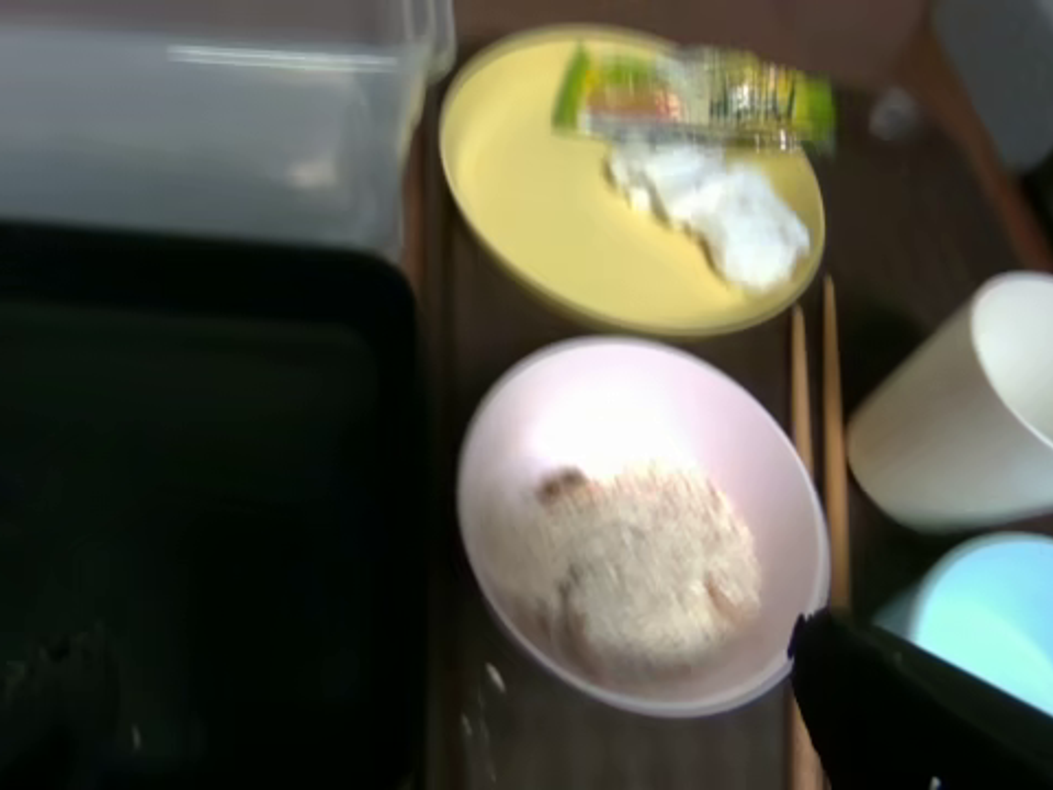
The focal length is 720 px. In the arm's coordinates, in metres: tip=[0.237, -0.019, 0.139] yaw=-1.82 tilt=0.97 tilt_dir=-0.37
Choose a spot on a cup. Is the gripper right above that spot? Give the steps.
Cup: pixel (999, 431)
Going straight down, the gripper lands at: (363, 727)
Offset right in the image ≈ 0.186 m
Offset up in the image ≈ 0.081 m
Image right, in the arm's axes = (cos(yaw), sin(yaw)) = (cos(-1.82), sin(-1.82)) = (-0.247, -0.969)
Image up, in the arm's axes = (-sin(yaw), cos(yaw)) = (0.969, -0.247)
Move = offset right × image right + offset up × image up = 0.186 × (-0.247, -0.969) + 0.081 × (0.969, -0.247) = (0.033, -0.200) m
New position = tip + move = (0.237, -0.019) + (0.033, -0.200) = (0.270, -0.219) m
Distance to move = √(0.033² + (-0.200)²) = 0.203 m
Lined up (within 0.02 m)? 0.203 ≥ 0.02, so no
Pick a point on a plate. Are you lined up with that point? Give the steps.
Plate: pixel (613, 266)
Going straight down, the gripper lands at: (363, 727)
Offset right in the image ≈ 0.099 m
Offset up in the image ≈ 0.190 m
Image right, in the arm's axes = (cos(yaw), sin(yaw)) = (cos(-1.82), sin(-1.82)) = (-0.247, -0.969)
Image up, in the arm's axes = (-sin(yaw), cos(yaw)) = (0.969, -0.247)
Move = offset right × image right + offset up × image up = 0.099 × (-0.247, -0.969) + 0.190 × (0.969, -0.247) = (0.160, -0.143) m
New position = tip + move = (0.237, -0.019) + (0.160, -0.143) = (0.397, -0.162) m
Distance to move = √(0.160² + (-0.143)²) = 0.215 m
Lined up (within 0.02 m)? 0.215 ≥ 0.02, so no
